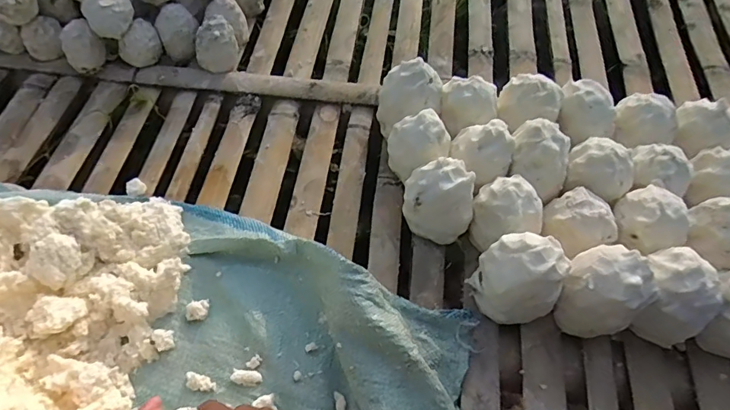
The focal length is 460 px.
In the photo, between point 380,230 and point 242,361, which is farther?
point 380,230

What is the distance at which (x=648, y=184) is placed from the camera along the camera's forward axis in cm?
57.7

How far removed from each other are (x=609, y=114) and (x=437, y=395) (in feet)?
1.44

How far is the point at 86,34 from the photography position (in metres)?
0.69

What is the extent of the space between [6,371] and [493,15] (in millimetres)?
895

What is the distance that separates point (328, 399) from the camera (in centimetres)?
51.9

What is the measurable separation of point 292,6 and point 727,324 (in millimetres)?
804

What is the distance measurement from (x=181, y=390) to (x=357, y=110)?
470 millimetres

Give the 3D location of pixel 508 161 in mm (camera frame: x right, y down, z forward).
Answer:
(182, -56, 594)

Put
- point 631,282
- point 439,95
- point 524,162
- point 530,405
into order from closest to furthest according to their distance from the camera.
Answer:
point 631,282
point 530,405
point 524,162
point 439,95

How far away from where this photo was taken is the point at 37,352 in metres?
0.48

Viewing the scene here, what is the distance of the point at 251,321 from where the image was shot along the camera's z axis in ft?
1.78

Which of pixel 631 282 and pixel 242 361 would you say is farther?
pixel 242 361

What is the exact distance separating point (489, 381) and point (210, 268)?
36.1cm

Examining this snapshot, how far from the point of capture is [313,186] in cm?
66.2

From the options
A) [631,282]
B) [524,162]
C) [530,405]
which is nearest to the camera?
[631,282]

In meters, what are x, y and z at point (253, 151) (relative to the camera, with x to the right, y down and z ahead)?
(-0.167, -0.079, 0.684)

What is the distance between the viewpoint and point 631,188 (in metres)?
0.59

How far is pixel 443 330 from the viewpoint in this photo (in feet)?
1.80

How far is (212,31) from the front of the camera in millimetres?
709

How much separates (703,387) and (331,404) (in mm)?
423

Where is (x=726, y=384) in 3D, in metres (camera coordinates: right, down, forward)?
(0.410, 0.203, 0.542)

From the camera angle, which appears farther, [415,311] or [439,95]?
[439,95]
